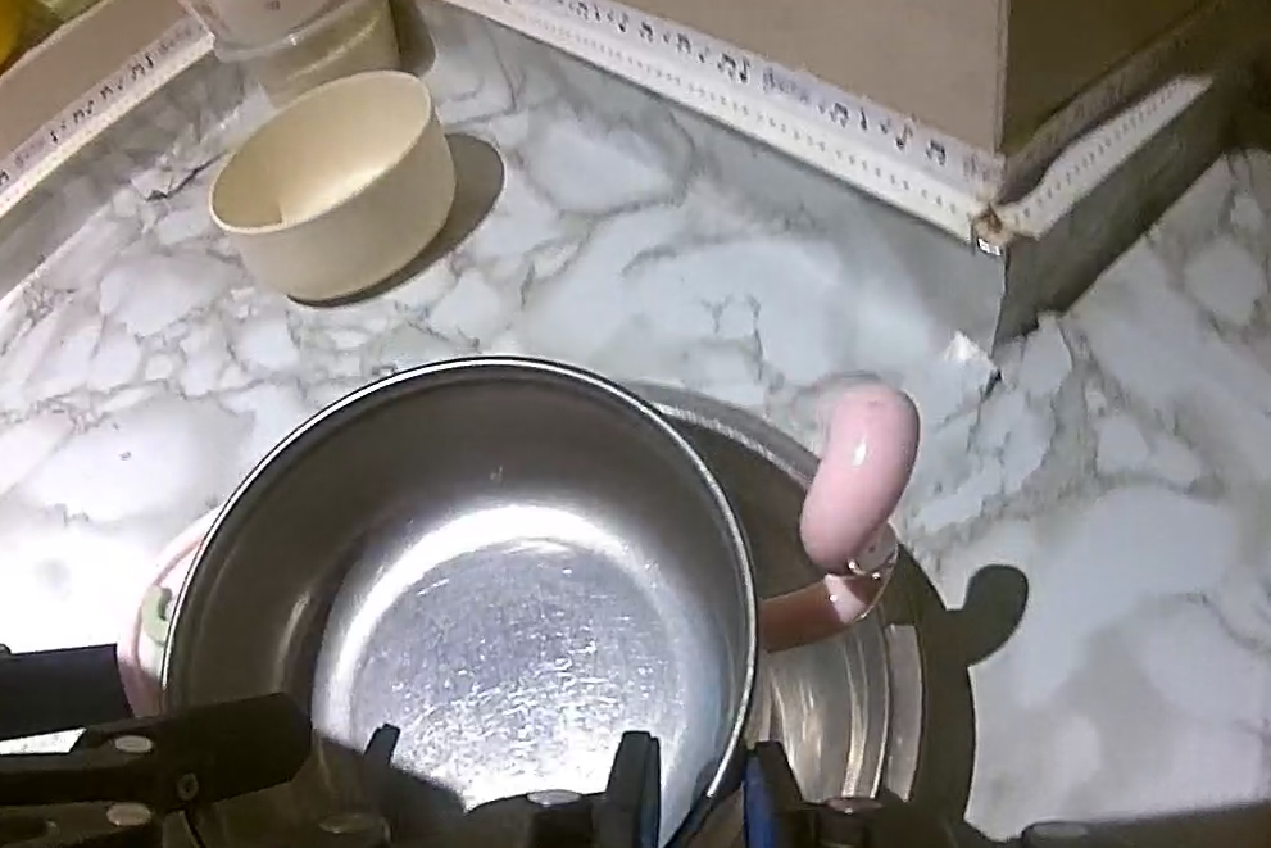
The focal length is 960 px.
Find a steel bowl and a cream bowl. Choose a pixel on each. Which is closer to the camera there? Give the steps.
Steel bowl: at (489, 556), depth: about 19.8 cm
Cream bowl: at (353, 214), depth: about 36.2 cm
Depths: 19.8 < 36.2
Closer: steel bowl
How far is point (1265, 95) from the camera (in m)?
0.377
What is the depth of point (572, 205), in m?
0.411
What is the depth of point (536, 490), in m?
0.195
